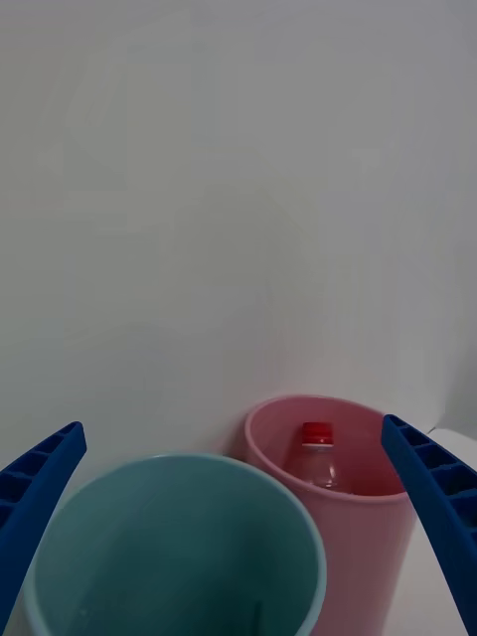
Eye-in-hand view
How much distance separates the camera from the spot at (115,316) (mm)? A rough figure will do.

267 mm.

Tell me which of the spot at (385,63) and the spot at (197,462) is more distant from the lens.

The spot at (385,63).

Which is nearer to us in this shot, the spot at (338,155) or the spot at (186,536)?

The spot at (186,536).

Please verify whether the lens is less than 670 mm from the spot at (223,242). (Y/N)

Y.

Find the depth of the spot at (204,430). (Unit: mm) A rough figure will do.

352 mm.

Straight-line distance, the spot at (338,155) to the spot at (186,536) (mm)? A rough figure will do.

368 mm.

